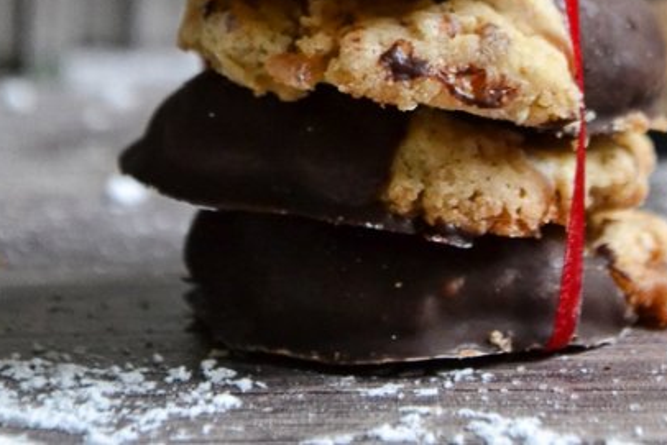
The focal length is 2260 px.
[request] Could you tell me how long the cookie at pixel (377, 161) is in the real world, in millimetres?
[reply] 60 mm
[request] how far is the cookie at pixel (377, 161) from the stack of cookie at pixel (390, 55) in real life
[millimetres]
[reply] 14 mm
